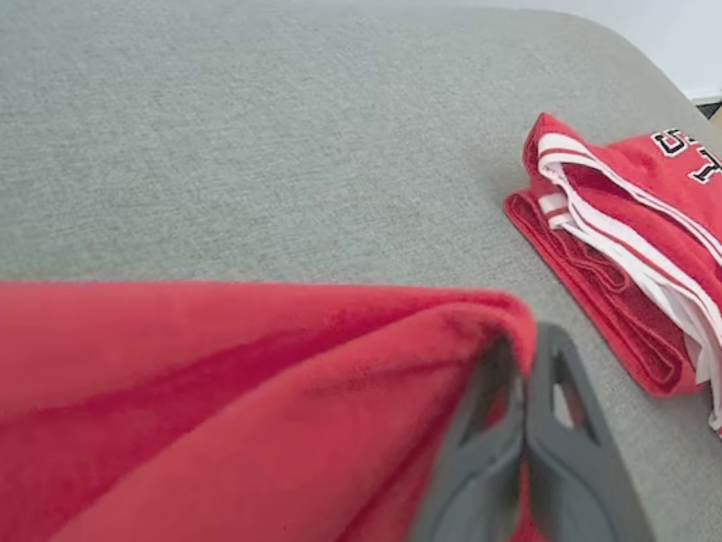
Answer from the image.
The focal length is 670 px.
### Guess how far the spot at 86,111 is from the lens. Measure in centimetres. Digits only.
28.7

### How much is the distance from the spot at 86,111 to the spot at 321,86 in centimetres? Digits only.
11.3

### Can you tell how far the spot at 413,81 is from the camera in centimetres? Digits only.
38.7

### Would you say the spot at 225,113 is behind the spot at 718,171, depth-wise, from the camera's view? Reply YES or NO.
NO.

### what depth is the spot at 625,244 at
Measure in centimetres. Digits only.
30.7

